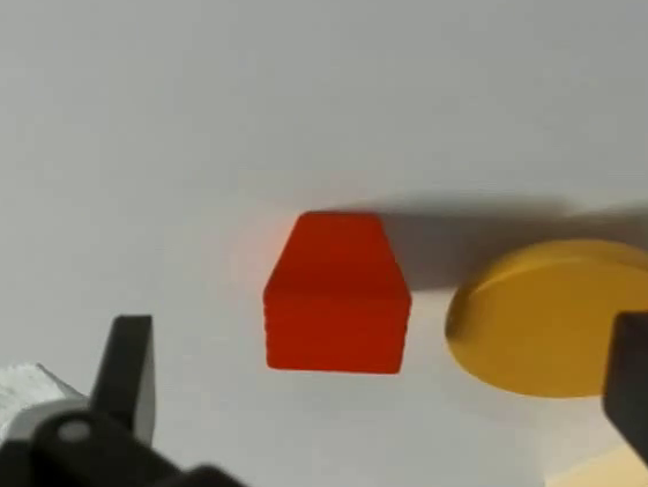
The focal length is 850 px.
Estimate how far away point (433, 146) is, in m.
0.231
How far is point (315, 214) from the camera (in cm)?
25.6
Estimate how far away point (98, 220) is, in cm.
26.8
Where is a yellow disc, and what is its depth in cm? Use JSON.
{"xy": [529, 319], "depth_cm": 25.5}
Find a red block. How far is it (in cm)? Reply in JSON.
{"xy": [335, 288], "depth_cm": 23.6}
